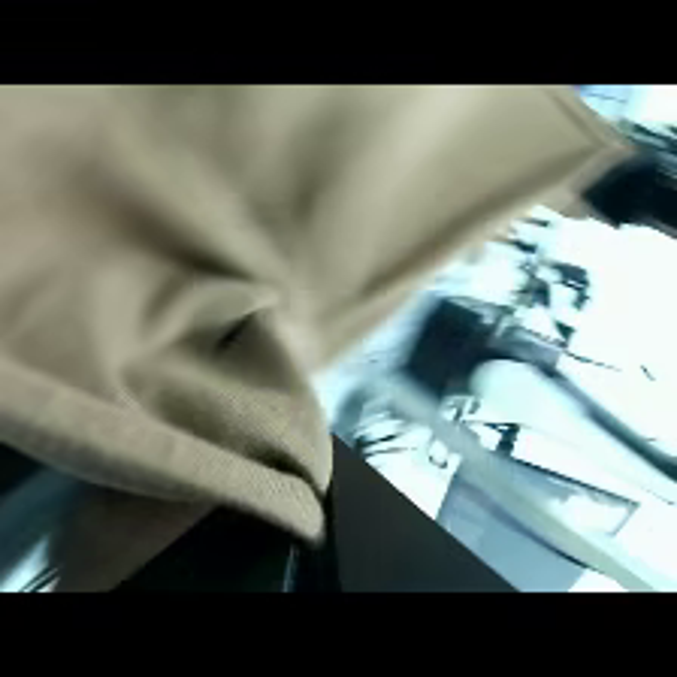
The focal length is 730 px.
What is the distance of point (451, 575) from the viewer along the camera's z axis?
0.114m

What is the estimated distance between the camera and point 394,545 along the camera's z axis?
12.2 centimetres

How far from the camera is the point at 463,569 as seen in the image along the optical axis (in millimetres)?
116

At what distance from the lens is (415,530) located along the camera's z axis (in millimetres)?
127

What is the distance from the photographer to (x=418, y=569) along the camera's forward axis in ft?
0.378

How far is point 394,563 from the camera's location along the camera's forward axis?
11.8cm

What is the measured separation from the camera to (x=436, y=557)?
0.119 meters

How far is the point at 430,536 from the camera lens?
12.5 cm
